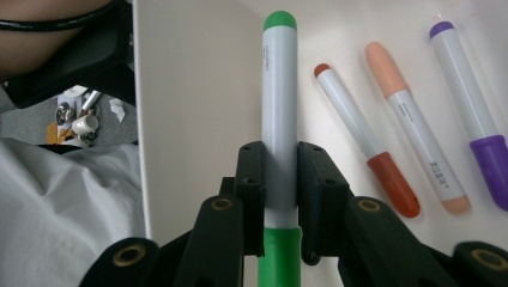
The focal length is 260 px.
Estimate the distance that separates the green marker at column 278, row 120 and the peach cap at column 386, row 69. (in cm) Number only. 14.4
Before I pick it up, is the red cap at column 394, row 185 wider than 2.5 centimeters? No
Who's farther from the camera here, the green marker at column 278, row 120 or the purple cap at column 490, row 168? purple cap
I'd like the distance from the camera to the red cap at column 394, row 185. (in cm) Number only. 17.9
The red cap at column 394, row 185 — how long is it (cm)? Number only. 4.6
